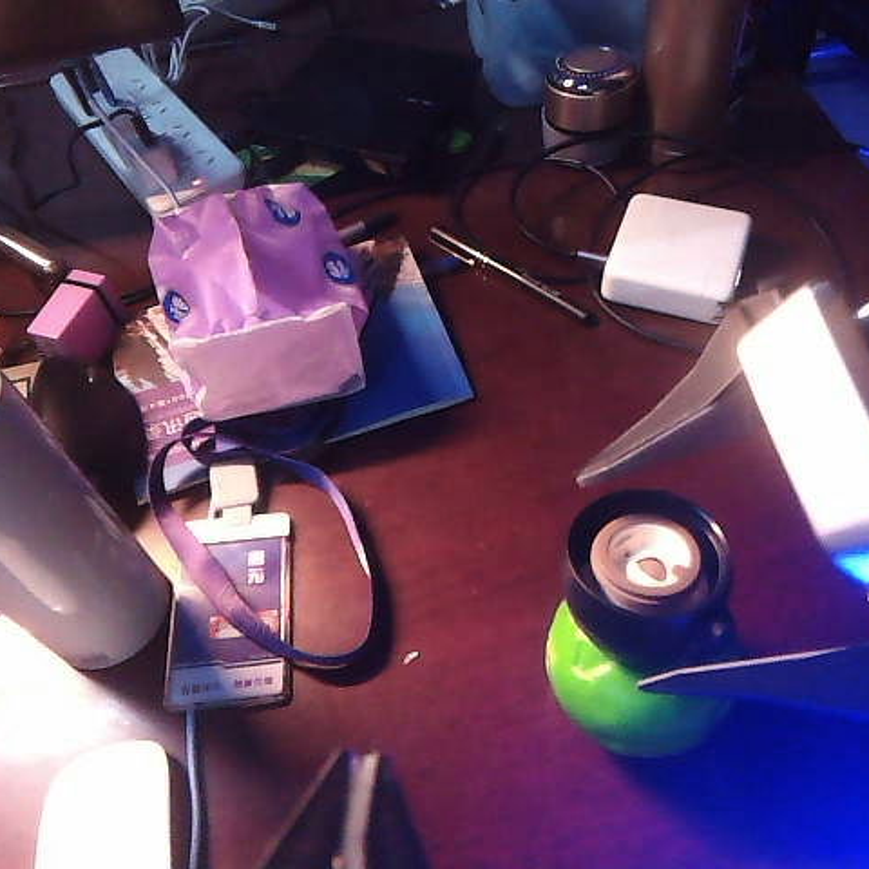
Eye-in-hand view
- In this image, is the rounded green apple less than 100 millimetres from the tips of the fingers?
- No
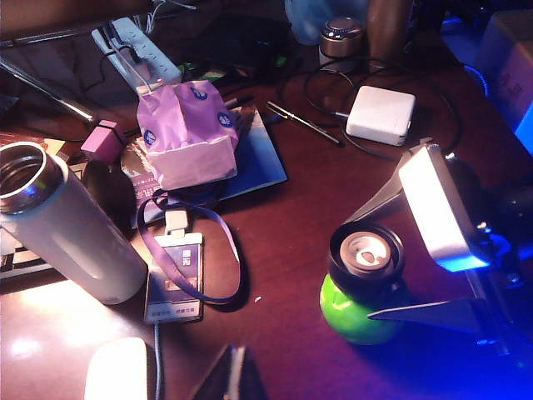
- In this image, is the black thermos bottle cap located at [366, 259] less than 300 millimetres from the tips of the fingers?
- Yes
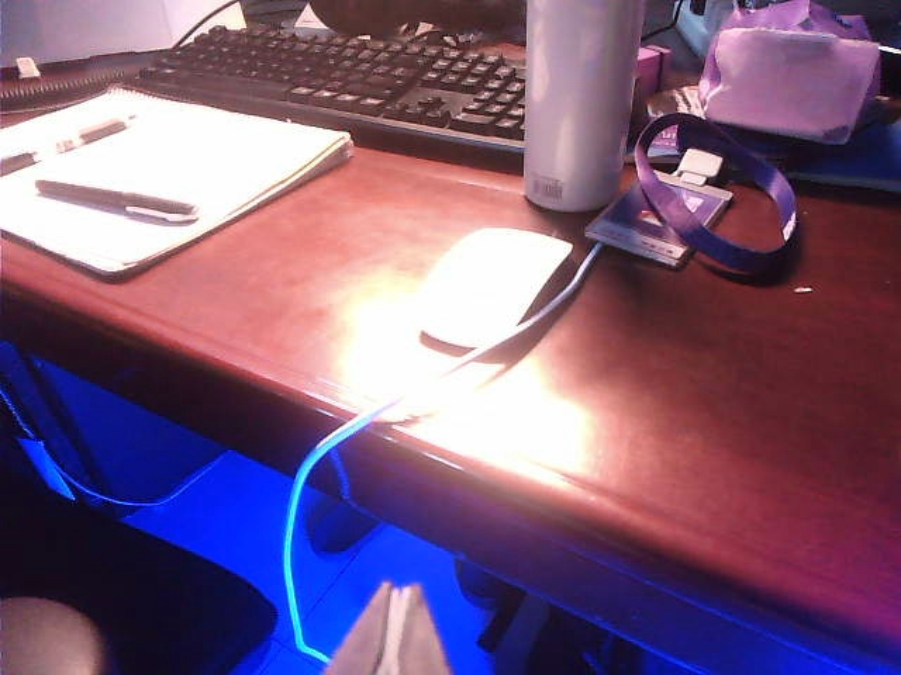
- In this image, is the pen located at [117, 201] less than 200 millimetres from the tips of the fingers?
- No
